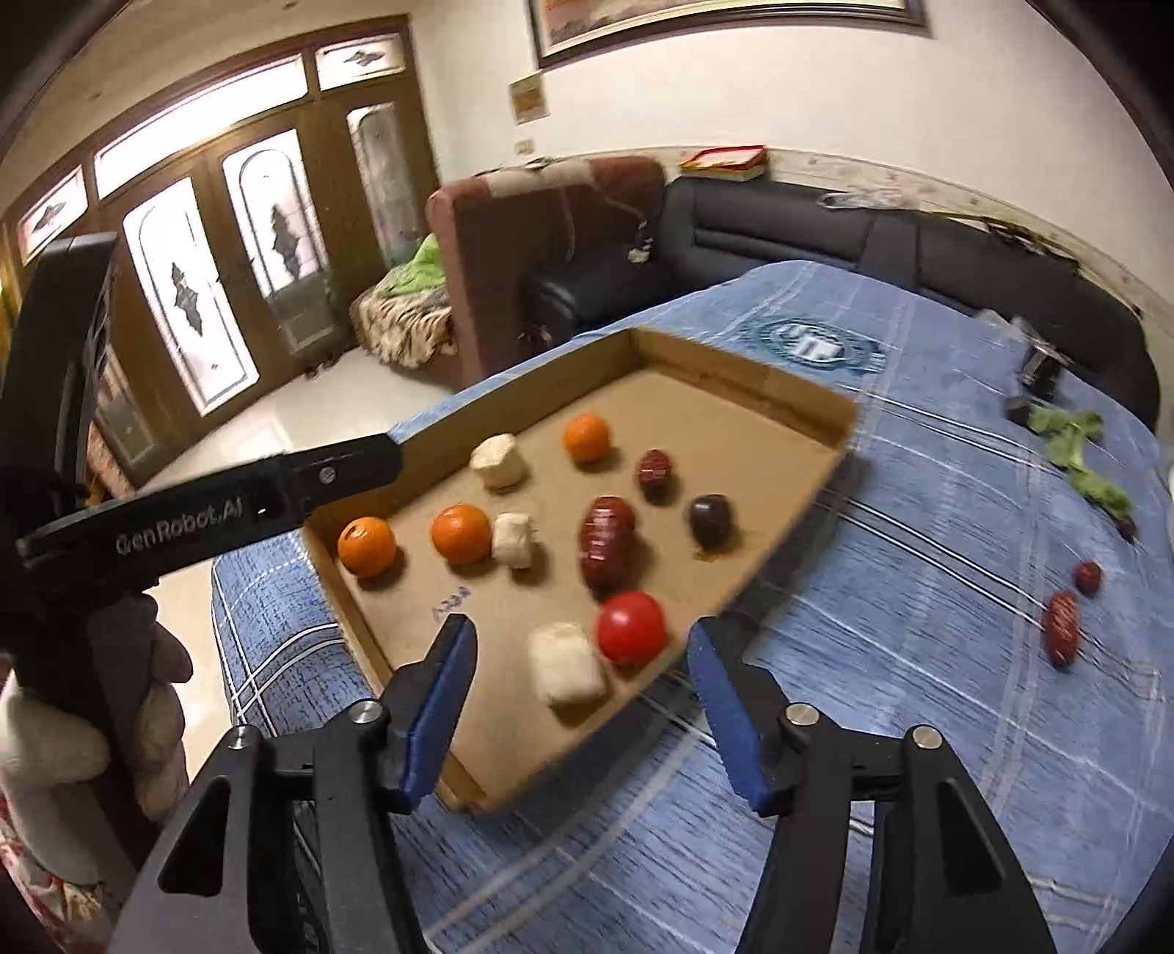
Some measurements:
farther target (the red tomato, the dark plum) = the dark plum
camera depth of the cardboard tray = 0.28 m
